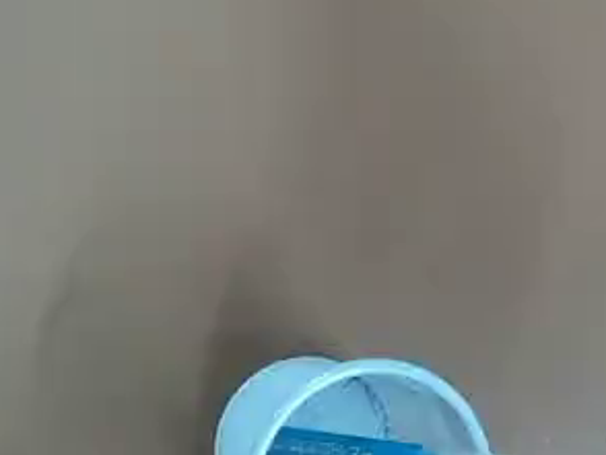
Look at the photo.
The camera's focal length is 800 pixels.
(1) Please report the distance between the lens and pixel [384, 176]. A rough figure will do.
Solution: 15 inches
(2) whether the blue cup at [248, 445] is farther from the viewer than pixel [205, 355]
(Y/N)
Solution: N
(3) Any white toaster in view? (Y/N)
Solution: N
